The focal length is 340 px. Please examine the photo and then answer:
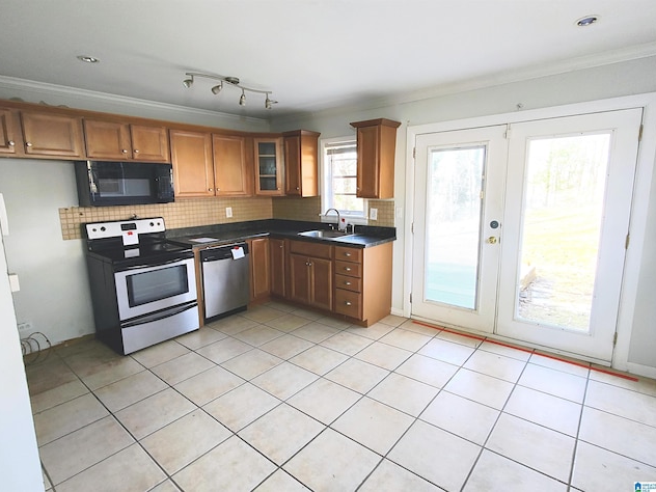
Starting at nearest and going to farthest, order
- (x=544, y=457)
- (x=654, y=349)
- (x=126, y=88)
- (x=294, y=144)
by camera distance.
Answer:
(x=544, y=457) → (x=654, y=349) → (x=126, y=88) → (x=294, y=144)

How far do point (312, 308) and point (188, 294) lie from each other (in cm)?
141

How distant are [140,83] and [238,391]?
278 centimetres

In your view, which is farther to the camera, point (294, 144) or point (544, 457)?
point (294, 144)

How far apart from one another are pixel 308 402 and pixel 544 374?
1.87 m

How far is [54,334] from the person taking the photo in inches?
128

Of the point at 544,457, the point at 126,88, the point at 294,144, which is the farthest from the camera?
the point at 294,144

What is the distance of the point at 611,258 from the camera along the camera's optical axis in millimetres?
2690

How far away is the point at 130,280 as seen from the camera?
3040 mm

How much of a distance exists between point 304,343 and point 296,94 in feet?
8.34

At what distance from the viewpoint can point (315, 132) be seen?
4356 millimetres

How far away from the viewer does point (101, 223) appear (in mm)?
3392

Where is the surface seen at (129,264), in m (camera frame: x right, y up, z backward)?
(-1.75, -0.16, -3.02)

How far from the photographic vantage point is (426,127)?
3.48 metres

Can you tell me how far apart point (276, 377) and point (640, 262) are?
9.59 feet

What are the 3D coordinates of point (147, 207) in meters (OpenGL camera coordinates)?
(-1.98, 0.43, -3.76)

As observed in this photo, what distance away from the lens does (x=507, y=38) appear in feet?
7.47

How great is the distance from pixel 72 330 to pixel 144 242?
3.52 feet

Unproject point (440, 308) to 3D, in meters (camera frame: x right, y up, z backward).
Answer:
(1.20, -0.67, -3.64)

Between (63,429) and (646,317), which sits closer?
(63,429)

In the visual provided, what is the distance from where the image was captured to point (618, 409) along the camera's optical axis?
2272 mm

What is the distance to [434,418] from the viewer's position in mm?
2211
